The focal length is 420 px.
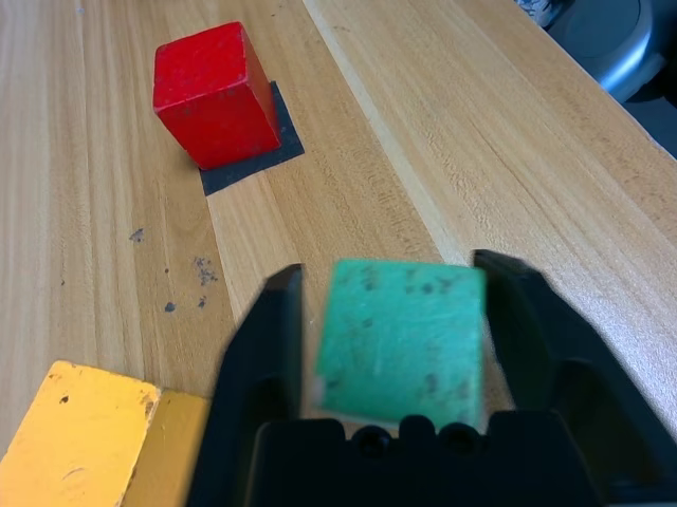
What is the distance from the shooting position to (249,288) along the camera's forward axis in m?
0.162

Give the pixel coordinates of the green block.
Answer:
[403,336]

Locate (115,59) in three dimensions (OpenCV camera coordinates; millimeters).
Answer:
(-134, -117, 248)

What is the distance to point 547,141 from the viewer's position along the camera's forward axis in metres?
0.161

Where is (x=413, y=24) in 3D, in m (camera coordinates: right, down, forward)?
(0.037, -0.116, 0.208)

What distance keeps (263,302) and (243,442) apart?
3.8 cm

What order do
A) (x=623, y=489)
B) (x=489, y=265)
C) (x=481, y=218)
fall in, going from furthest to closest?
(x=481, y=218)
(x=489, y=265)
(x=623, y=489)

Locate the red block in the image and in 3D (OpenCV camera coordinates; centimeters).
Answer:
(215, 92), at (-4.7, -6.2, 15.7)

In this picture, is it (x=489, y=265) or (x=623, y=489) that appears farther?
(x=489, y=265)

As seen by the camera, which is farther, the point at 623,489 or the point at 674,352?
the point at 674,352

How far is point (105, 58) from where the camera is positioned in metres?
0.250

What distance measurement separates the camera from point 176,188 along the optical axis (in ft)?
0.631

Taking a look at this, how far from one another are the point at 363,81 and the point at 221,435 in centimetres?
17.3

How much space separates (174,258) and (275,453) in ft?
0.434

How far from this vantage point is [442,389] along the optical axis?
0.093m

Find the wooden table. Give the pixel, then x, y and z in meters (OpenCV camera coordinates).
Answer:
(476,137), at (0.056, -0.048, 0.169)

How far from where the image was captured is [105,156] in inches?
8.32

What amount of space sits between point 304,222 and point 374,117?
59 millimetres

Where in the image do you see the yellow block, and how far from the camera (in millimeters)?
(78,434), 107 millimeters

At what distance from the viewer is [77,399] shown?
4.40 inches

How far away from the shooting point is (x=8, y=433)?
0.155 m
